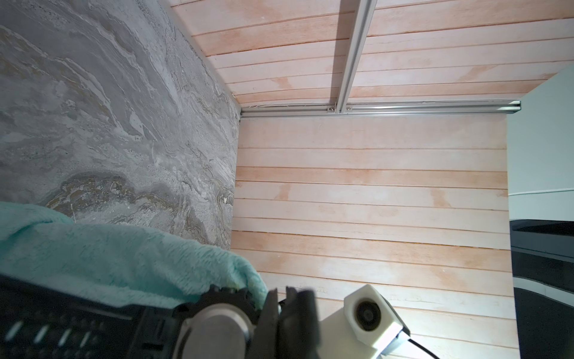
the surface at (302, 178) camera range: 750 millimeters
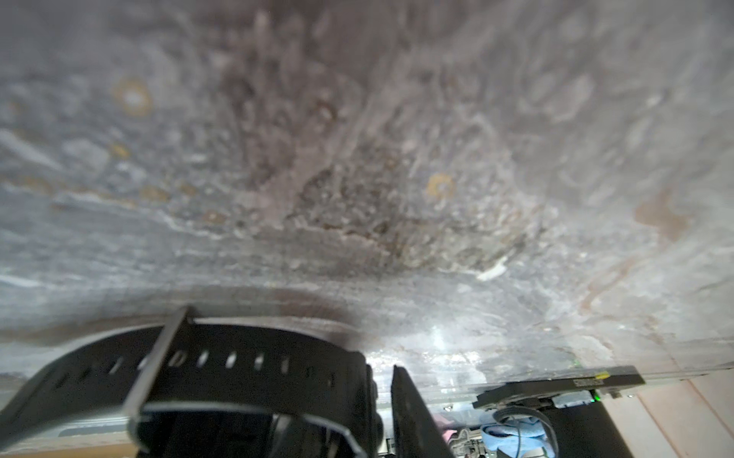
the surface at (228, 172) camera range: 39 millimeters
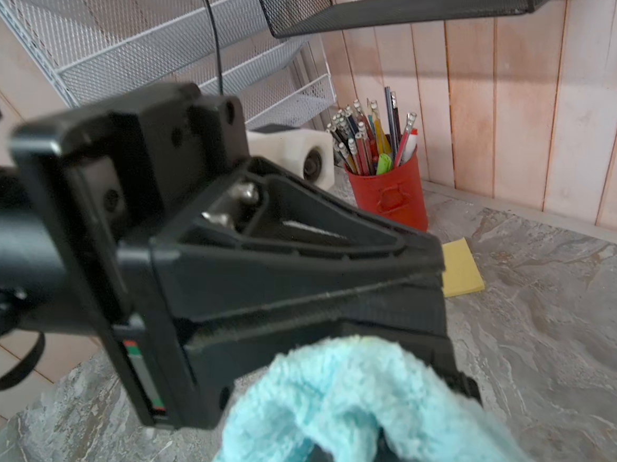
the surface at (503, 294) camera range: 367 millimeters
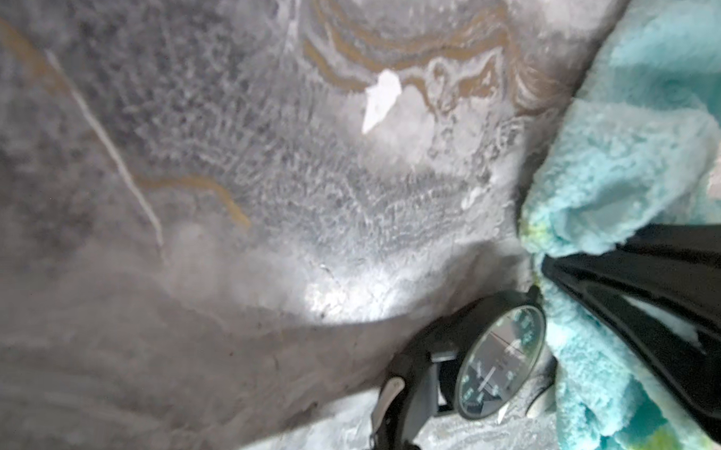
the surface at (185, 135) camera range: 66 millimeters
